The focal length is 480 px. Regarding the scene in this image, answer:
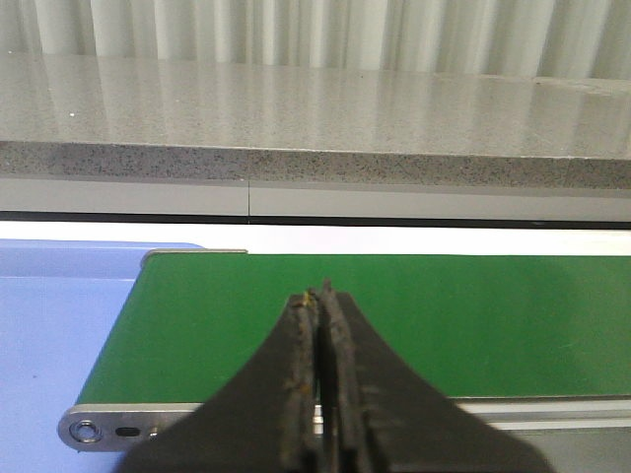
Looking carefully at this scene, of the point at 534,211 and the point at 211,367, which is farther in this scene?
the point at 534,211

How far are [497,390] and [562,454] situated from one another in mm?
61

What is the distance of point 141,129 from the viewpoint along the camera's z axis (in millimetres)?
576

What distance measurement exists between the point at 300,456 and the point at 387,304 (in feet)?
0.90

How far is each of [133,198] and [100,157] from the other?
0.06 m

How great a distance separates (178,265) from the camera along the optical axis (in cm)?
35.8

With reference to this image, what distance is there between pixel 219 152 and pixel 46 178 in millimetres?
196

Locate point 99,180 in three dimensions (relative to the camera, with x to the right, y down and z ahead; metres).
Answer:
(-0.243, -0.038, 0.544)

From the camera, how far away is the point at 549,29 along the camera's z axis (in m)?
1.11

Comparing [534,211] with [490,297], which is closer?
[490,297]

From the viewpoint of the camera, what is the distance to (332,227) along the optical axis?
573mm

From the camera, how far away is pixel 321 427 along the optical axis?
11.6cm

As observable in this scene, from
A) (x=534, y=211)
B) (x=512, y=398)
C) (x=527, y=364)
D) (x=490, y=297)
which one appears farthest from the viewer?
(x=534, y=211)

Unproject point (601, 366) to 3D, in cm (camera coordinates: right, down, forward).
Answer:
(16.5, 8.8, 28.2)

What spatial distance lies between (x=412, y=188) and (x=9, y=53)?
94.2cm

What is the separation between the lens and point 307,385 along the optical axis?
78 mm

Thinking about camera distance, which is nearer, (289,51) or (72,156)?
(72,156)

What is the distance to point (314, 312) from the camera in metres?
0.11

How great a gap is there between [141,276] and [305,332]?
0.28m

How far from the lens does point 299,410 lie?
0.07m

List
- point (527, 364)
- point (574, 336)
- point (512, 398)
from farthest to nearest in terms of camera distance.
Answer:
point (574, 336)
point (527, 364)
point (512, 398)

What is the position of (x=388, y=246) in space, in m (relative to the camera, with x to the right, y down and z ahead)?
(0.081, 0.036, 0.536)

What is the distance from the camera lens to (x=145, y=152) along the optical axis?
529 millimetres
